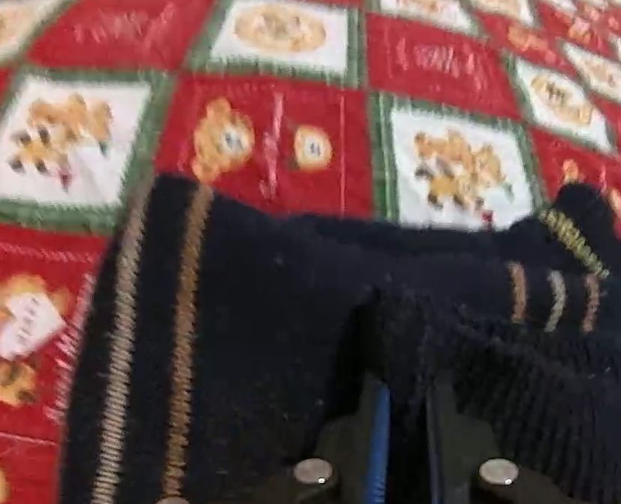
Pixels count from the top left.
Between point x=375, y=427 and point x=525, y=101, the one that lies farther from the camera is point x=525, y=101.
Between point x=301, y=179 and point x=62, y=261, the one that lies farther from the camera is point x=301, y=179.
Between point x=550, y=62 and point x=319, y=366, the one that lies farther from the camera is point x=550, y=62.
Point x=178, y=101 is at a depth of 0.208m.
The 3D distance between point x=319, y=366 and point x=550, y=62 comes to 0.333m.
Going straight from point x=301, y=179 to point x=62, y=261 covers 0.104m.
